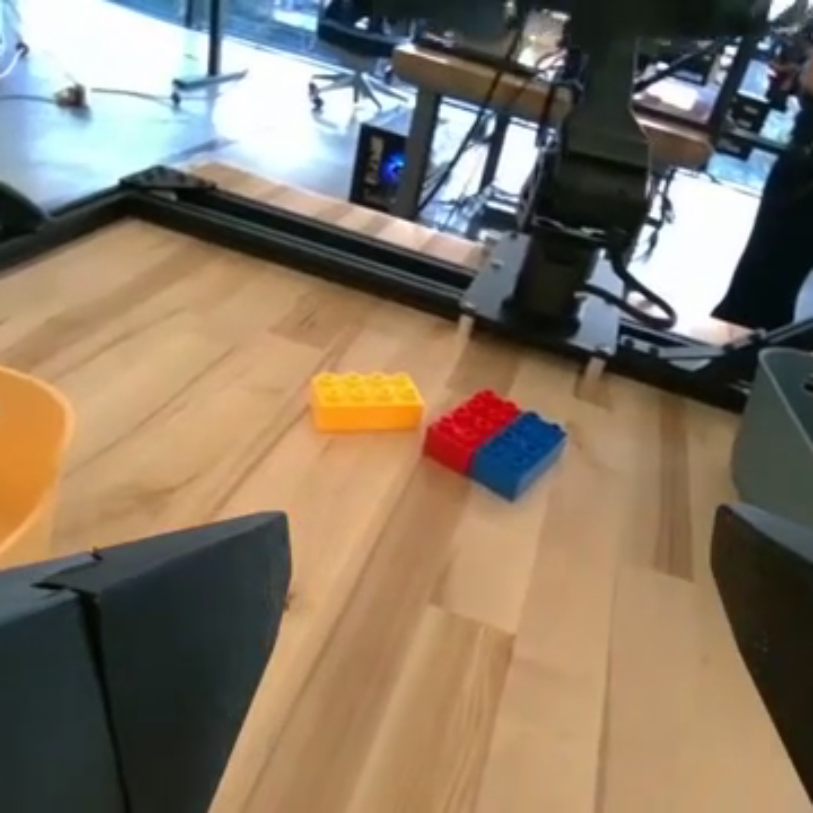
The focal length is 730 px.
**If you widened the canvas to add room next to the yellow studded block at column 364, row 403 on the side away from the blue block at column 520, row 452, which edge would you extend, right or left?
A: right
B: left**
B

**If this image had been mistakenly mirrored left-to-right, on which side of the blue block at column 520, row 452 would the yellow studded block at column 364, row 403 appear, right or left?
A: right
B: left**
A

